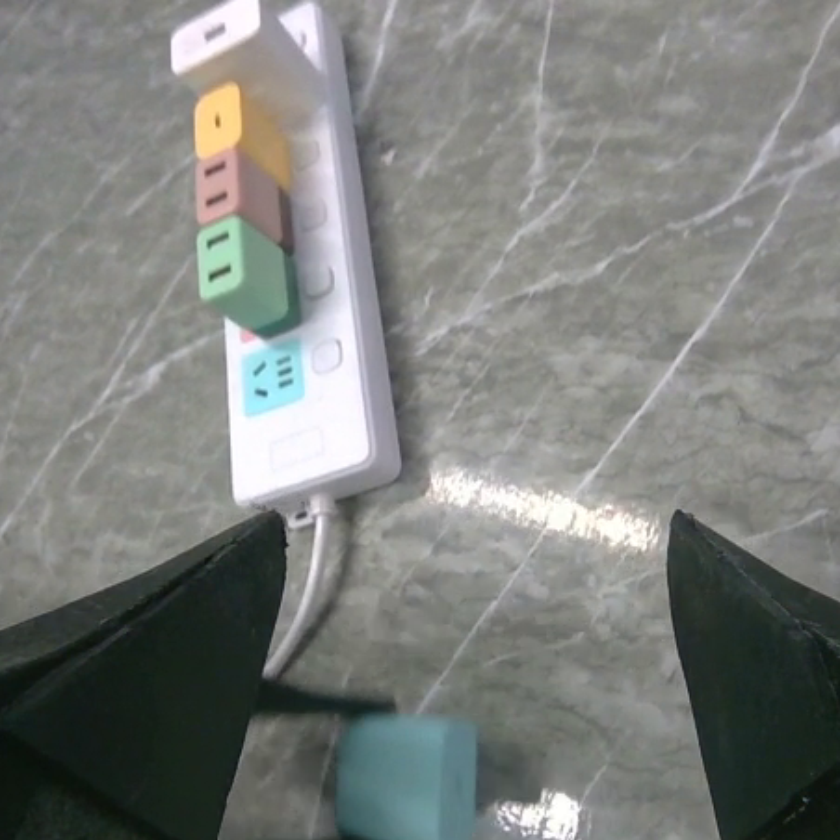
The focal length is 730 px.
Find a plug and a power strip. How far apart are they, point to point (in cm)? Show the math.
Plug: at (246, 270), depth ≈ 32.4 cm
Power strip: at (311, 419), depth ≈ 34.1 cm
Gap across the image ≈ 7.0 cm
Depth gap = 34.1 - 32.4 = 1.7 cm
Straight-line distance = √(gap across the image² + depth gap²) = √(7.0² + 1.7²) = 7.2 cm
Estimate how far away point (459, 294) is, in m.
0.37
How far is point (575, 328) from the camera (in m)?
0.34
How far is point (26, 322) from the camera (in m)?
0.49
